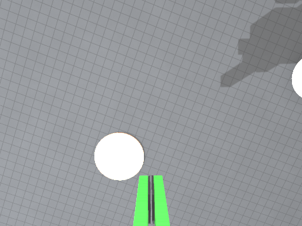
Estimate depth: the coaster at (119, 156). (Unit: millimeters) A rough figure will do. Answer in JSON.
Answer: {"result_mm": 366}
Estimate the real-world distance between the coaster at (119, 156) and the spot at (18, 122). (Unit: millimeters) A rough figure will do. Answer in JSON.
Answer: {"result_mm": 210}
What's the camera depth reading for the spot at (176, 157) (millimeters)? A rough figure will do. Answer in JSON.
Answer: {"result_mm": 373}
